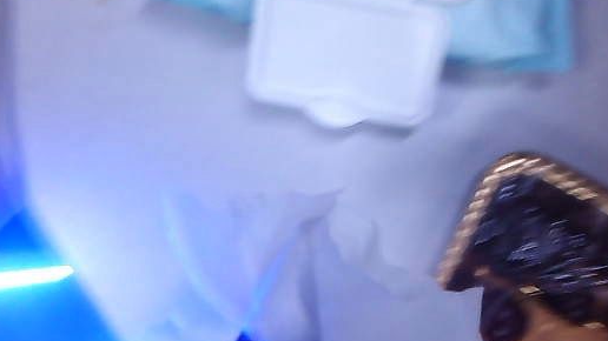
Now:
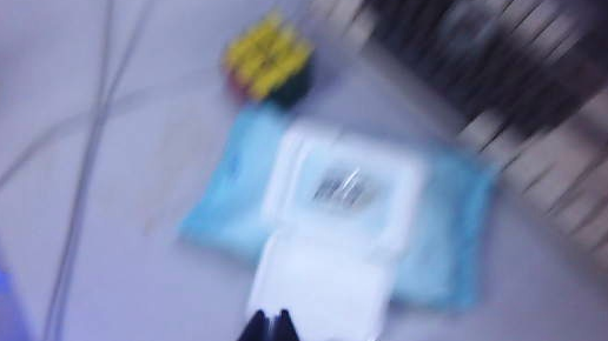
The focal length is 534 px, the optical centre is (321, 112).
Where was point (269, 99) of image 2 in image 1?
out of view
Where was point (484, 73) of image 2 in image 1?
out of view
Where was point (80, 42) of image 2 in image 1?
out of view
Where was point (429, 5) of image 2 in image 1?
out of view
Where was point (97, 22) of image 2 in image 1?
out of view
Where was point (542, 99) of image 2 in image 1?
out of view
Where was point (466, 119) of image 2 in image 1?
out of view
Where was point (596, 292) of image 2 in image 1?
out of view
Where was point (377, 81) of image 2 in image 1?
out of view
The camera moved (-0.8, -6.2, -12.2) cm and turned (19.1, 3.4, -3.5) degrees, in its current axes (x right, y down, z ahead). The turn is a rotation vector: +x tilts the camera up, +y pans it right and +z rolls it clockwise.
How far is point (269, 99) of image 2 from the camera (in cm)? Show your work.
Same point in image 1: out of view, so can't triangulate
Estimated depth ≈ 45.6 cm
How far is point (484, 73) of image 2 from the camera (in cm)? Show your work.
Same point in image 1: out of view, so can't triangulate
Estimated depth ≈ 47.2 cm
